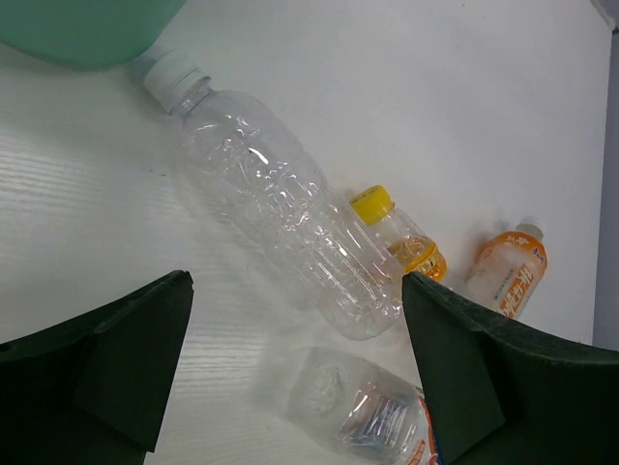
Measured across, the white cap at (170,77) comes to 29 millimeters.
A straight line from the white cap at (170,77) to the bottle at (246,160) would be 61 millimeters long.
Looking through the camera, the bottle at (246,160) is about 232 millimeters away.
